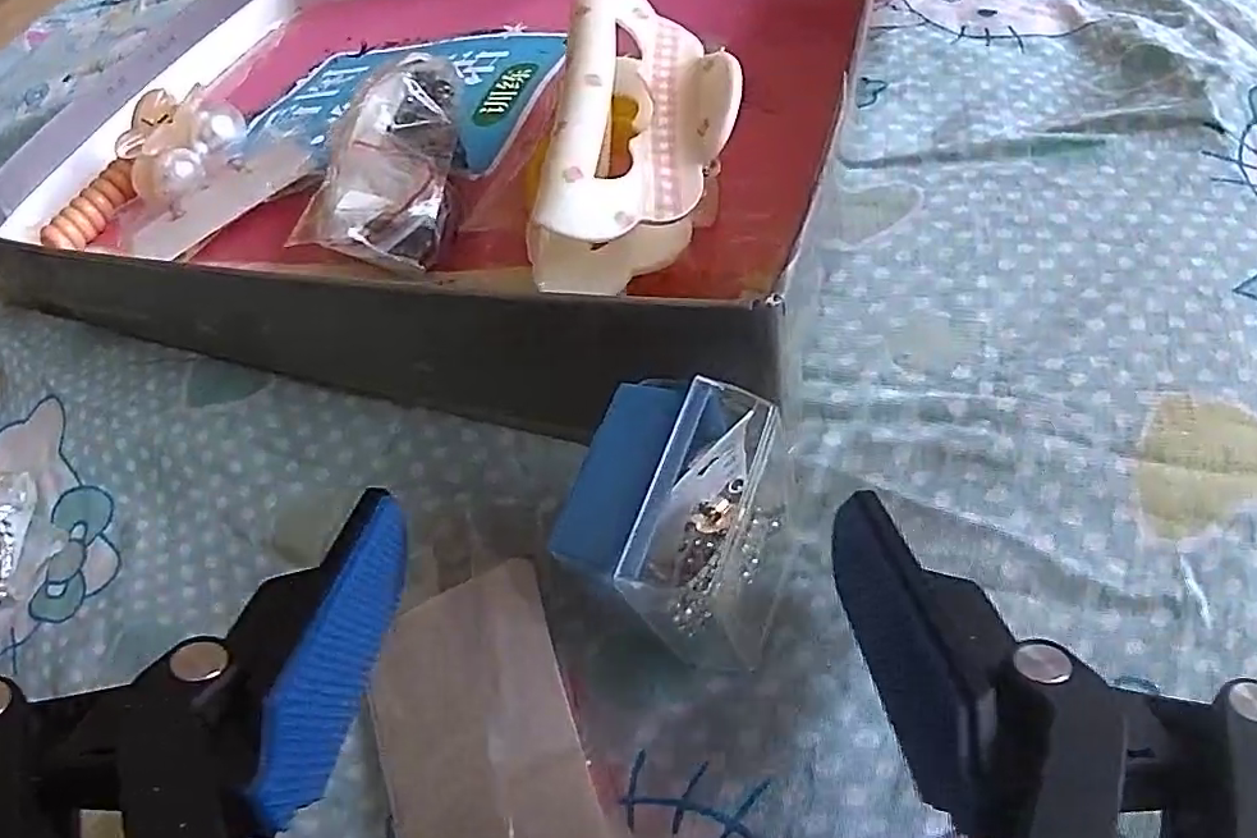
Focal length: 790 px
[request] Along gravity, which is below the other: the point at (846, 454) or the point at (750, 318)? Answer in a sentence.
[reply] It's the point at (846, 454).
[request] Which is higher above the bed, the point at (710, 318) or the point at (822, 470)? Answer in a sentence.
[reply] The point at (710, 318) is higher.
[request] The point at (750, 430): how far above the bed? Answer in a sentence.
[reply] It's 3.5 cm up.
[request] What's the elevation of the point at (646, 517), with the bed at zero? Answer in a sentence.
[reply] Its height is 3.5 cm.
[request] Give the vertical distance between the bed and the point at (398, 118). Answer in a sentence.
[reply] It's 3.5 cm up.
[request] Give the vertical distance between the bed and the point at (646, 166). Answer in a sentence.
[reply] It's 3.5 cm up.
